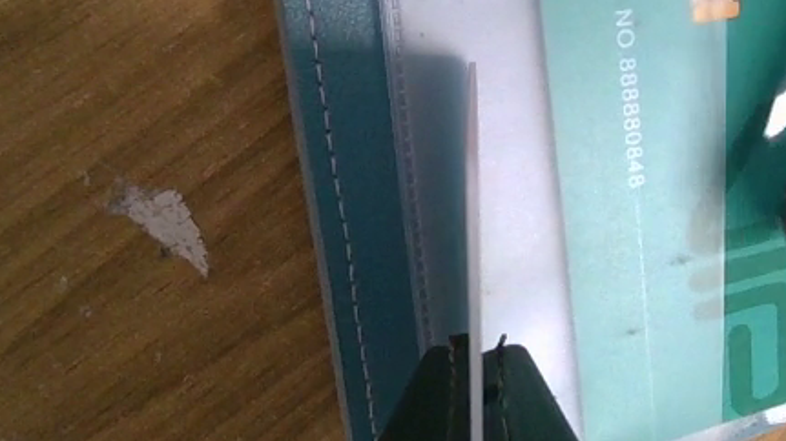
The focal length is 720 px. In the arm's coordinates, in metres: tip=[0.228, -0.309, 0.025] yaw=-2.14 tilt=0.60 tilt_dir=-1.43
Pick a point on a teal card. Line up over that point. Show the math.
Teal card: pixel (703, 31)
Where the gripper would land: (434, 353)
Offset right in the image ≈ 0.039 m
Offset up in the image ≈ 0.049 m
Image right, in the arm's axes = (cos(yaw), sin(yaw)) = (cos(-2.14), sin(-2.14)) = (-0.539, -0.842)
Image up, in the arm's axes = (-sin(yaw), cos(yaw)) = (0.842, -0.539)
Move = offset right * image right + offset up * image up = 0.039 * (-0.539, -0.842) + 0.049 * (0.842, -0.539) = (0.020, -0.059) m
Target = tip + move = (0.228, -0.309) + (0.020, -0.059) = (0.248, -0.368) m
Length of the move = sqrt(0.020^2 + (-0.059)^2) = 0.062 m
Lined up to begin with (within 0.02 m)? 0.062 >= 0.02, so no
